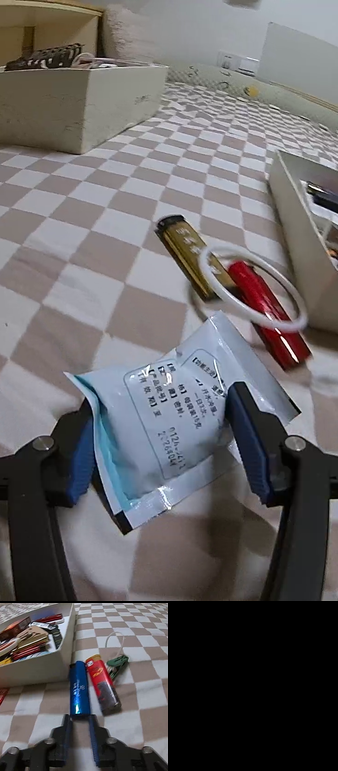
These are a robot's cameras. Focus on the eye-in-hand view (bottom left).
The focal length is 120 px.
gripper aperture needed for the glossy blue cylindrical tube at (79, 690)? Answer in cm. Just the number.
2.1
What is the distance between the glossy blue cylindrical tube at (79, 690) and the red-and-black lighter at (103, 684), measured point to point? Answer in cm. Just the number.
2.7
